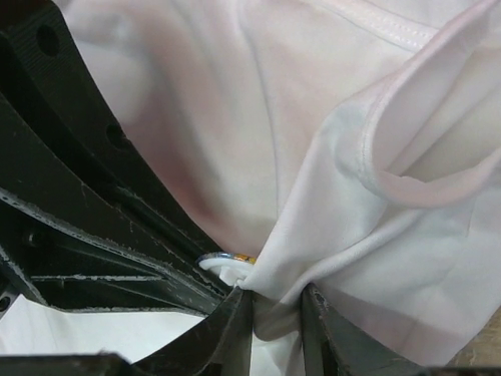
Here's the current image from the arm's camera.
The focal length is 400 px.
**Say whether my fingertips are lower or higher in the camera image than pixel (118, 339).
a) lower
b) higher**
b) higher

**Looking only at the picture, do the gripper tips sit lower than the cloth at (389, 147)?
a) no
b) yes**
b) yes

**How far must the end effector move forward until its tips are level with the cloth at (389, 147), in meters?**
0.013 m

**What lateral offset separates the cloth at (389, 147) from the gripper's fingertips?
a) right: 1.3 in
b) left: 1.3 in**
a) right: 1.3 in

